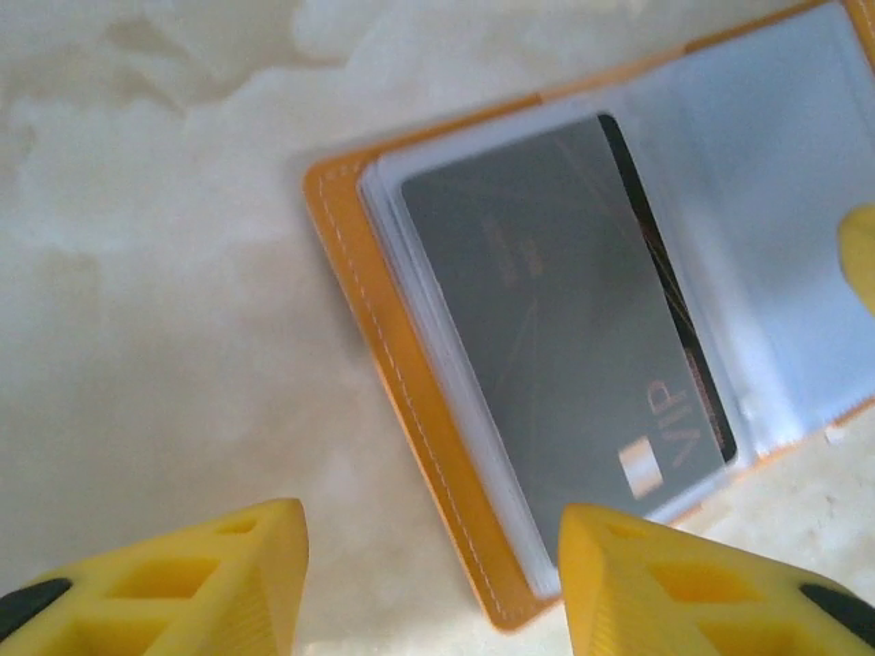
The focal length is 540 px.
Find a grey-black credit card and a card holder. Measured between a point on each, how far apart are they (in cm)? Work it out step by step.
Grey-black credit card: at (536, 228), depth ≈ 11.1 cm
Card holder: at (760, 313), depth ≈ 12.7 cm
Difference in the image plane ≈ 5.9 cm
Depth difference = 12.7 − 11.1 = 1.6 cm
Distance = √(difference in the image plane² + depth difference²) = √(5.9² + 1.6²) = 6.1 cm
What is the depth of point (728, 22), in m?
0.139
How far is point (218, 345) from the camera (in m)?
0.107
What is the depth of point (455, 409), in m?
0.106
